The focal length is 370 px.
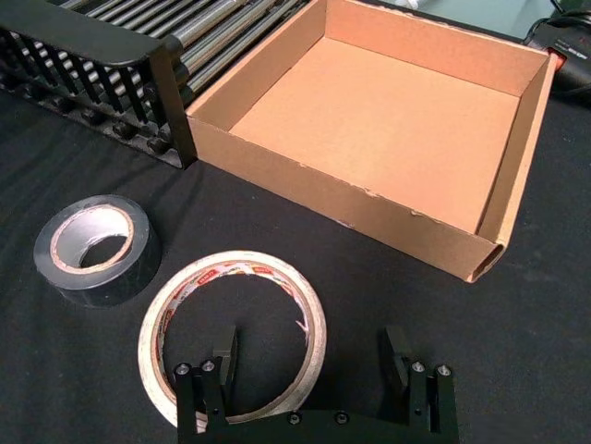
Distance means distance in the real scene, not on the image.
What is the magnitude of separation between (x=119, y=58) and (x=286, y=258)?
13.6 cm

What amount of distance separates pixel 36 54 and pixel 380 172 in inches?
10.18

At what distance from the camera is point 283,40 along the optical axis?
0.969 feet

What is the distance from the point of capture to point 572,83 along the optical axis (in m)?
0.288

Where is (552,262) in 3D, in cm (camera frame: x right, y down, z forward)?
(15.2, 2.1, 21.5)

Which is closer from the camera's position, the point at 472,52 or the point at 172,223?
the point at 172,223

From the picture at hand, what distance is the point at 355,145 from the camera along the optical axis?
26.8cm

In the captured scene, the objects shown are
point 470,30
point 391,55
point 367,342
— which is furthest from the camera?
point 470,30

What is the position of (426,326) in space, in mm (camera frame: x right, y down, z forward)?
(68, 53, 192)

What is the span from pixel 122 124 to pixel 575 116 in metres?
0.354

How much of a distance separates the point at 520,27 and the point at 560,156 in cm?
18.3

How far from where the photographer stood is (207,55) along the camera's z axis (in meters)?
0.236

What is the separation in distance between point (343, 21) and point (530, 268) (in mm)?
267

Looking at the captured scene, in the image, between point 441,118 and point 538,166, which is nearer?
point 538,166

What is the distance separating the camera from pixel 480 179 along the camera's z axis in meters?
0.251

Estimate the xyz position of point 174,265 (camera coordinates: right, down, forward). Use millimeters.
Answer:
(-72, 22, 212)

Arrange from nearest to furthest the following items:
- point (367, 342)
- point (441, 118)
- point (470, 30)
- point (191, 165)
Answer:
point (367, 342), point (191, 165), point (441, 118), point (470, 30)

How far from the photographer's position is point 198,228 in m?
0.227

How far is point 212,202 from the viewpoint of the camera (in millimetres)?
238

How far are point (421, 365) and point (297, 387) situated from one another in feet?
0.188

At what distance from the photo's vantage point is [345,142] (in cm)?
27.0

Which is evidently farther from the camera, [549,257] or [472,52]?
[472,52]

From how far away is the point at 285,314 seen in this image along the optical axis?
196 millimetres
